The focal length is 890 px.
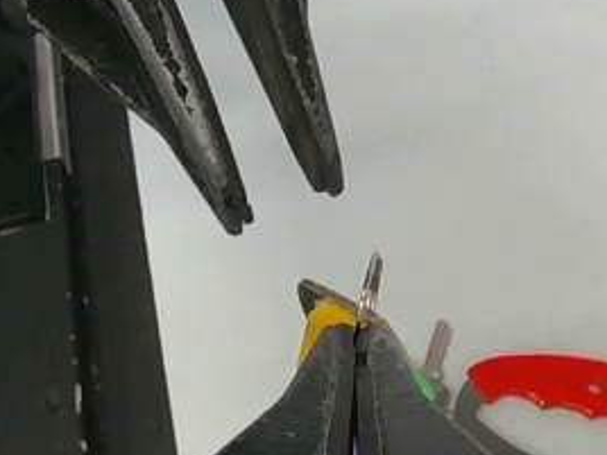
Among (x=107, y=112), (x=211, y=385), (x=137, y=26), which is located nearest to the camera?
(x=137, y=26)

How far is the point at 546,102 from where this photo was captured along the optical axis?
502mm

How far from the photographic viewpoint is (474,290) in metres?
0.445

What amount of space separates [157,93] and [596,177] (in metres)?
0.362

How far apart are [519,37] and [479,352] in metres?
0.209

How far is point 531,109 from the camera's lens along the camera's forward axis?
501 mm

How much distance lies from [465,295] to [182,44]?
313 millimetres

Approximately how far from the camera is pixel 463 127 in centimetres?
49.9

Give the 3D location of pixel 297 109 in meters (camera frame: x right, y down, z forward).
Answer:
(-0.001, -0.021, 0.161)

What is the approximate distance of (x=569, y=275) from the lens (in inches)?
17.46

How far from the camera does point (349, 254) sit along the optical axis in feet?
1.524

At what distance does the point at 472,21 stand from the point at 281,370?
0.252 metres

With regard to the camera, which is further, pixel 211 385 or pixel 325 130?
pixel 211 385

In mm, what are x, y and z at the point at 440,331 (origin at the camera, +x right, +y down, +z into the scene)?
(68, 51, 434)

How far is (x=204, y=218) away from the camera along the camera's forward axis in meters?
0.486

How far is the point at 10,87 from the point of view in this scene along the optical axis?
1.728ft

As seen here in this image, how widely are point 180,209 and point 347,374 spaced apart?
0.384m

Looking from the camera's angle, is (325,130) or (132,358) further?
(132,358)

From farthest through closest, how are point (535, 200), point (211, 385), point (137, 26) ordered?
point (535, 200) > point (211, 385) > point (137, 26)

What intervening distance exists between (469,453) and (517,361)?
34.6 cm

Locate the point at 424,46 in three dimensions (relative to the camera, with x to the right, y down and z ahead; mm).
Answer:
(74, -110, 535)

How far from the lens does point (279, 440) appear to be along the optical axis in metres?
0.094
